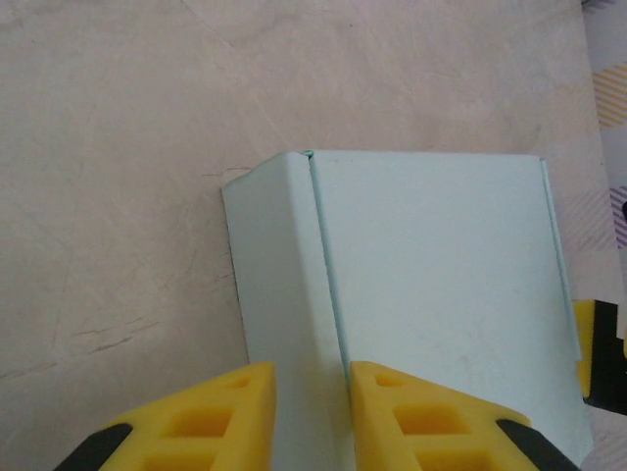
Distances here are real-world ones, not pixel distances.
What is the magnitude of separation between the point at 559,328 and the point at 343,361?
13.3 cm

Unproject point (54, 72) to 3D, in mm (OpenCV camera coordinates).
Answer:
(-64, -41, 96)

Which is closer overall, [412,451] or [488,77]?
[412,451]

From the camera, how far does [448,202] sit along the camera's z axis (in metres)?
0.129

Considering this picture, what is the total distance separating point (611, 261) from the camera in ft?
1.513

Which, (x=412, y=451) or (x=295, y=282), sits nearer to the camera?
(x=412, y=451)

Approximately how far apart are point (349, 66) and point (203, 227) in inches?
4.18

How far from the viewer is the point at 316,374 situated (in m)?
0.092

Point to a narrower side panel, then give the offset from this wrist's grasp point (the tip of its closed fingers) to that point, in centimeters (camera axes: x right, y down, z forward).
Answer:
(279, 285), offset (-0.8, -2.2, 0.9)

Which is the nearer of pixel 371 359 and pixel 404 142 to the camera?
pixel 371 359

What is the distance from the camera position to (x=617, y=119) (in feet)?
1.811

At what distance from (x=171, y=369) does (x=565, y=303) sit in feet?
0.579

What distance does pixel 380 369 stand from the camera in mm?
83

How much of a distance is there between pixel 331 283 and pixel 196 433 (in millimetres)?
45

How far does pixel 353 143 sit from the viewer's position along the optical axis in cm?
16.8

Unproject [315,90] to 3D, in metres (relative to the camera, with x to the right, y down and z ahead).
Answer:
(0.003, -0.060, 0.157)

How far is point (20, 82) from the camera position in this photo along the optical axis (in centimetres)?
9.1

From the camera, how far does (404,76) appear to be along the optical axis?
0.667 ft
